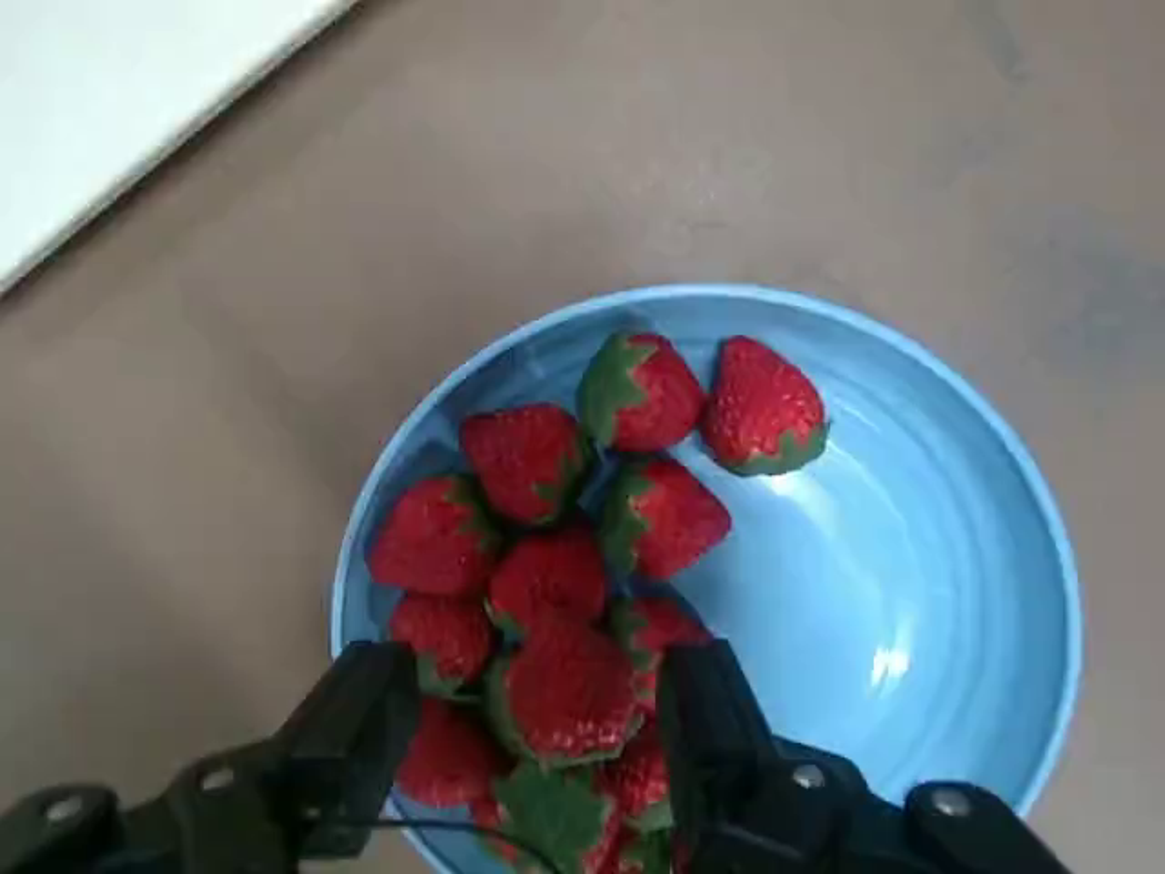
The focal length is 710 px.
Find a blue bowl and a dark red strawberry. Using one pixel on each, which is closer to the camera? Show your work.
Blue bowl: at (887, 587), depth ≈ 20.2 cm
Dark red strawberry: at (767, 426), depth ≈ 17.0 cm
Compare the depths: 17.0 < 20.2
Closer to the camera: dark red strawberry
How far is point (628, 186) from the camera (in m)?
0.191
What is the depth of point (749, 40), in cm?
18.2
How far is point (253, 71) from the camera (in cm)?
18.5
